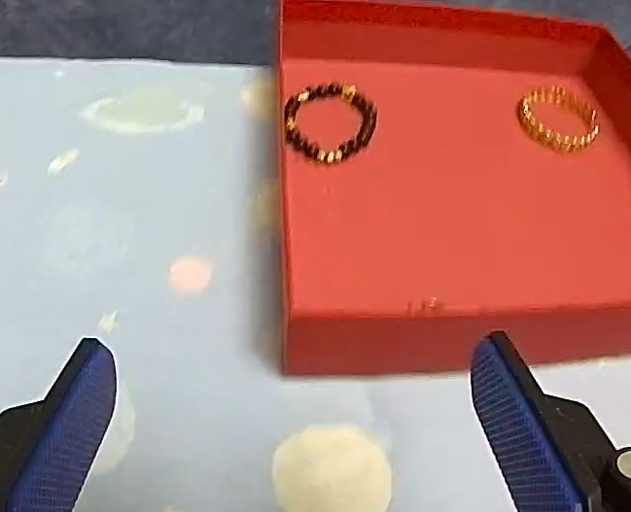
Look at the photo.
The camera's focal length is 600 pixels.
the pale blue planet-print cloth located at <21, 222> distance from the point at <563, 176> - 31 centimetres
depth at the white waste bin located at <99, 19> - white waste bin not found
